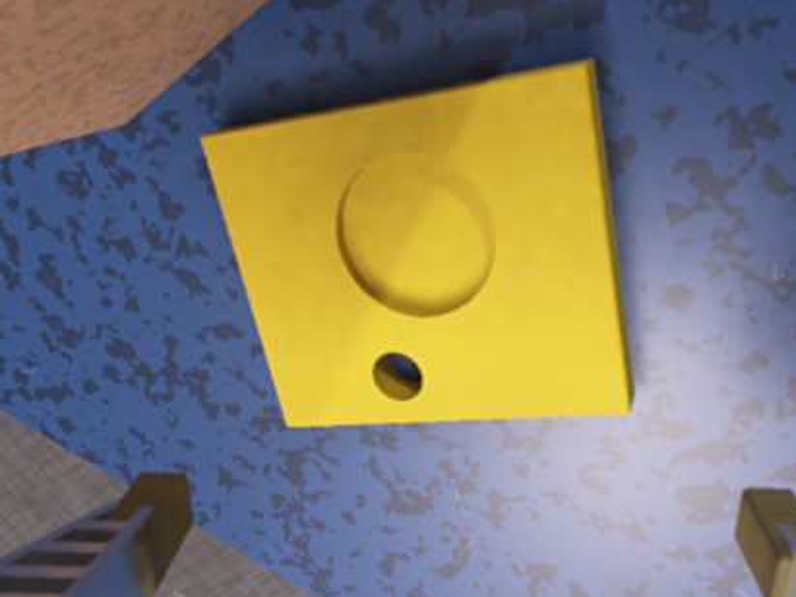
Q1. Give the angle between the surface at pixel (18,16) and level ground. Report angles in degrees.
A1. 90

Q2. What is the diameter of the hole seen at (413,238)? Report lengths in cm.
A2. 3.2

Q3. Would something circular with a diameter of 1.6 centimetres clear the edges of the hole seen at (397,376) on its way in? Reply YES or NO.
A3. NO.

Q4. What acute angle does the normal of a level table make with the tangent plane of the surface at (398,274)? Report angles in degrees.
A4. 90

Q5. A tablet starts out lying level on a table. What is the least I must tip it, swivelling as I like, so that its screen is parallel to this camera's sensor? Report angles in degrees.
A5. 29

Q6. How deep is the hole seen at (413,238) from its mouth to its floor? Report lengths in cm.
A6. 0.4

